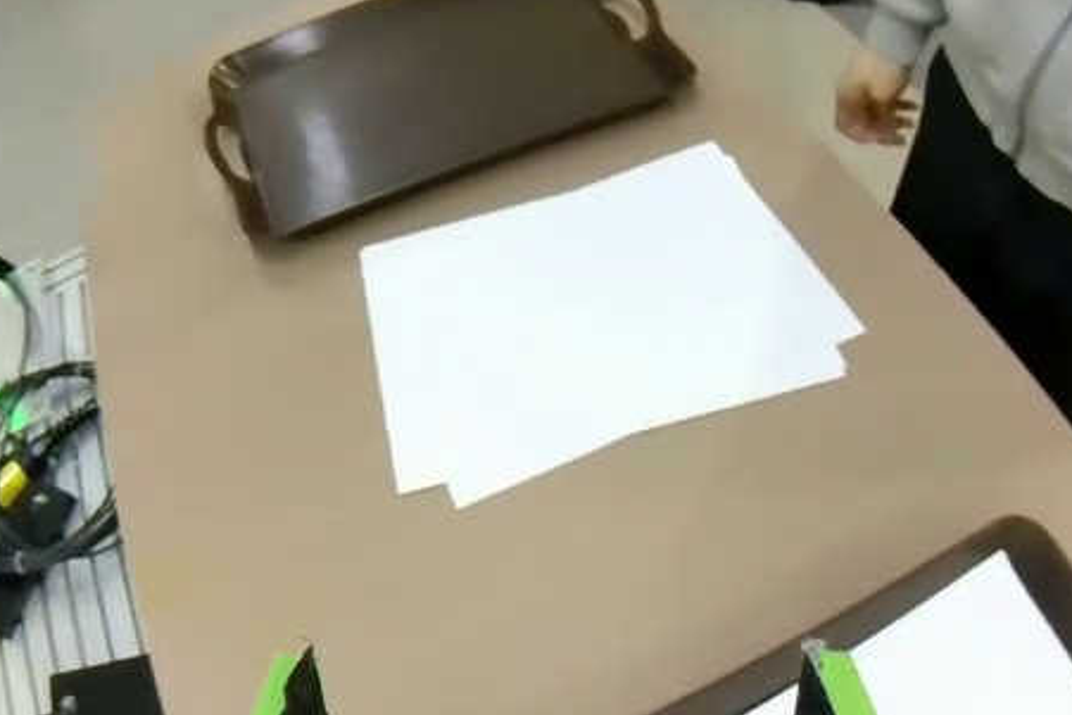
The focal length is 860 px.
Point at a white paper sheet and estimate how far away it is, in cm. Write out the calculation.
Location: (609, 309)
Opposite edges: (382, 386), (807, 257)
Span in the image = sqrt((807 - 382)**2 + (386 - 257)**2) = 444 px
Physical span ~ 31.5 cm
Depth = focal length * physical span / span in the image = 860 * 31.5 / 444 = 61.0 cm
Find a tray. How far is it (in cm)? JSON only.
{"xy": [497, 58], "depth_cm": 73.9}
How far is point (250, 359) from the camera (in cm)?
59.4
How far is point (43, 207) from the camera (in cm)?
209.1
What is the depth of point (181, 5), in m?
2.573
